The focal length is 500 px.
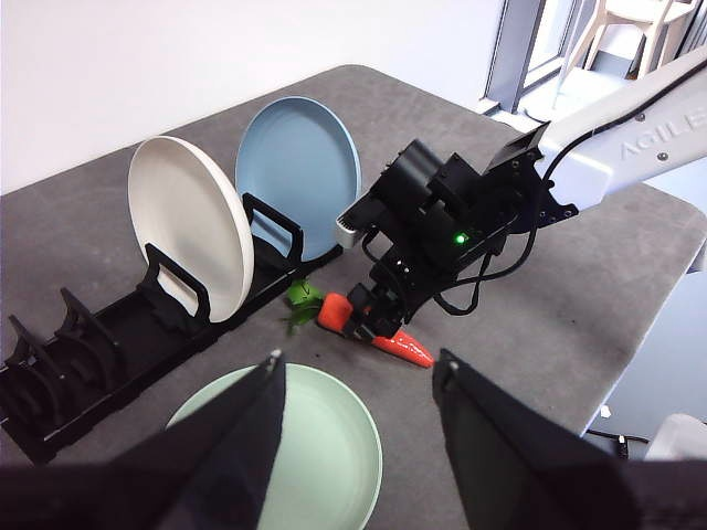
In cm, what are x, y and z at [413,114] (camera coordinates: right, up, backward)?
(10.4, 30.3, -100.3)

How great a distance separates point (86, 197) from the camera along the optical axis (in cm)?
75.3

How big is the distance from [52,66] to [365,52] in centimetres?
67.7

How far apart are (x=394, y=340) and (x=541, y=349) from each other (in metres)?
0.176

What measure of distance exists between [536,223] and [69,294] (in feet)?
1.502

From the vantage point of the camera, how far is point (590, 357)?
581mm

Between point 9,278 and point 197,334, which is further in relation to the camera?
point 9,278

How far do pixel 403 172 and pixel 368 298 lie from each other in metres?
0.155

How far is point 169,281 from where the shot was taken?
0.593 metres

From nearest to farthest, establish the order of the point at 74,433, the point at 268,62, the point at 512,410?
the point at 512,410, the point at 74,433, the point at 268,62

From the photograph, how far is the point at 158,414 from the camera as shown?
501mm

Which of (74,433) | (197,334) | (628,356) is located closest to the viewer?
(74,433)

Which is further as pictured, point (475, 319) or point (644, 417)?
point (644, 417)

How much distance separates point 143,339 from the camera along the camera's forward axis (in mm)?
558

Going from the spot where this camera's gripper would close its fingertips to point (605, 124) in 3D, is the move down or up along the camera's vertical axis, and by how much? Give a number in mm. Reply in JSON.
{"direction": "up", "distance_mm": 123}

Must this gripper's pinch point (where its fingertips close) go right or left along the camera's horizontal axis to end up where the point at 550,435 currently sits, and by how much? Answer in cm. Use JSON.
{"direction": "right", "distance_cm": 3.3}

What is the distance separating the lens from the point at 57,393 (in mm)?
482

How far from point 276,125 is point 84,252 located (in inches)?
12.03

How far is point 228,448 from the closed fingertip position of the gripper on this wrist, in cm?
5.0

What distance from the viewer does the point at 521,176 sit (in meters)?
0.384

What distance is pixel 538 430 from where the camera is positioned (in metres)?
0.089

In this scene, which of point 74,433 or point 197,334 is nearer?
point 74,433

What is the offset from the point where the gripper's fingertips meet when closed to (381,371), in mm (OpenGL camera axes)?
(22, -90, -420)

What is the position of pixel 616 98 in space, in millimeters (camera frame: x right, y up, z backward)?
(175, 115, -347)

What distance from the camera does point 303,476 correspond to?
0.459m

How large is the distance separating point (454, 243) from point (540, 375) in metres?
0.232

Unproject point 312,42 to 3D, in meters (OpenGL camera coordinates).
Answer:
(-0.102, 0.460, -1.036)
